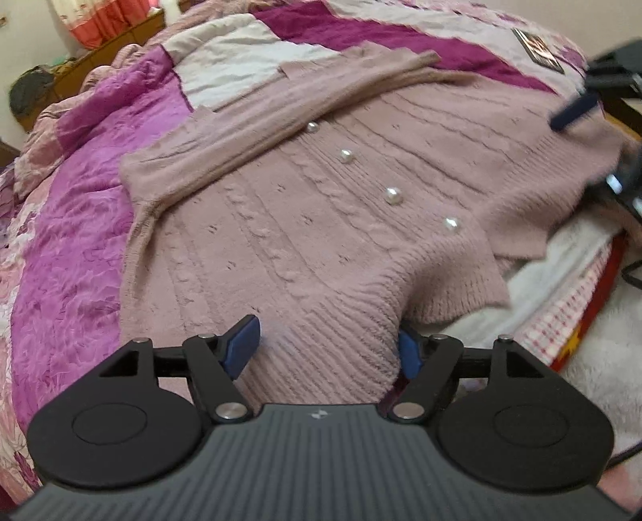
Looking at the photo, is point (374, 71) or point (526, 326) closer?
point (526, 326)

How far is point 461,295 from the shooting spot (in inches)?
5.68

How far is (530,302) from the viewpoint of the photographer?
129mm

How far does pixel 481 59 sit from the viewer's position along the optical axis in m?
0.345

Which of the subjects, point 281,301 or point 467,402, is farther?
point 281,301

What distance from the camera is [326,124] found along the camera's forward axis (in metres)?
0.295

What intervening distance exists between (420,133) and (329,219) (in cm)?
12.7

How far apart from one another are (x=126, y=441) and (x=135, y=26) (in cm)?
262.0

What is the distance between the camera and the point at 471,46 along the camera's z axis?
15.14 inches

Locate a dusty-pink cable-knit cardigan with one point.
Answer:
(321, 224)

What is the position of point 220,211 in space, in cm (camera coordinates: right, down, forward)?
(-8.8, -3.5, 25.0)

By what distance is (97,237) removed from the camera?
0.285 meters

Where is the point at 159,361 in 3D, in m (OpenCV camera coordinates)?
(-0.055, 0.037, 0.086)

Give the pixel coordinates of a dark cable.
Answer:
(628, 272)

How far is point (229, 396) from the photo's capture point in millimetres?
65

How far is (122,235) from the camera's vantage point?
0.906 feet

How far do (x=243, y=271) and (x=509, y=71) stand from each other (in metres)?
0.487

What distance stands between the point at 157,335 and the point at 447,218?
0.203 meters

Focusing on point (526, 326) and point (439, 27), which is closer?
point (526, 326)
